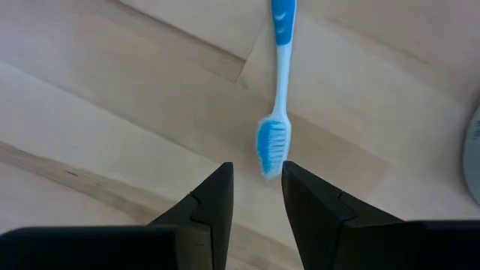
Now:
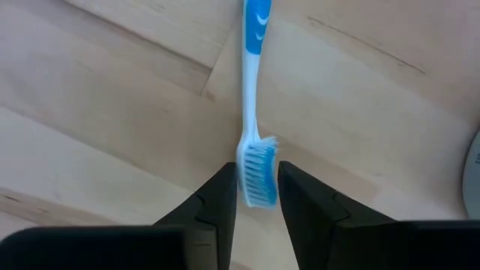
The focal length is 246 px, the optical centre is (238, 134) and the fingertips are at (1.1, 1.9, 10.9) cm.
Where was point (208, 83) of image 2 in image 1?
[242, 73]
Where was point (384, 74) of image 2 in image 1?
[393, 65]
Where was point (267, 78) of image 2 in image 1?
[294, 69]
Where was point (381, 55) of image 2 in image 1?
[390, 49]
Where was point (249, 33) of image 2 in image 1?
[278, 29]
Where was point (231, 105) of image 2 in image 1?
[263, 92]
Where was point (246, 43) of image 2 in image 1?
[276, 38]
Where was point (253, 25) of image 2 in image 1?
[281, 22]
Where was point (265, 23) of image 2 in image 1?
[291, 20]
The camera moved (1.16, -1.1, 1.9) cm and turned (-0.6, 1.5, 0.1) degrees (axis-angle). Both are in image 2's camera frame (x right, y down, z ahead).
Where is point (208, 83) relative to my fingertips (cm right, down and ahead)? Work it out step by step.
Match in image 1: (242, 73)
Lens distortion: small
Without the rotation = (242, 73) rotated by (0.6, -1.5, -0.1) degrees = (235, 70)
Shift in x = 235 - 208 = 27 px
Pixels from centre = 235 - 238 = -3 px
Depth = (focal length * move right - pixels from centre * move ahead) / shift = (246 * 1.16 - (-3) * 1.9) / 27 = (285.36 - (-5.7)) / 27 = 291.06 / 27 = 10.8 cm
Right of the camera = (x - centre x) * depth / focal length = (208 - 238) * 10.8 / 246 = -1.3 cm
Down from the camera = (y - centre y) * depth / focal length = (83 - 134) * 10.8 / 246 = -2.2 cm
Offset = (right, down, depth) - fingertips = (-1.3, -2.2, 10.8) - (1.1, 1.9, 10.9) = (-2.4, -4.1, -0.1) cm
Between the fingers? no
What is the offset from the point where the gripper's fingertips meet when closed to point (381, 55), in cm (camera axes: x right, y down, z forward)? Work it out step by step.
Match in image 1: (390, 49)
Lens distortion: small
Without the rotation = (390, 49) rotated by (0.6, -1.5, -0.1) degrees = (382, 47)
Shift in y = 47 - 55 = -8 px, too small to triangulate
Depth by eye: about 10.6 cm
Right of the camera = (x - centre x) * depth / focal length = (381 - 238) * 10.6 / 246 = 6.2 cm
Down from the camera = (y - centre y) * depth / focal length = (55 - 134) * 10.6 / 246 = -3.4 cm
Offset = (right, down, depth) - fingertips = (6.2, -3.4, 10.6) - (1.1, 1.9, 10.9) = (5.1, -5.3, -0.3) cm
Between the fingers? no
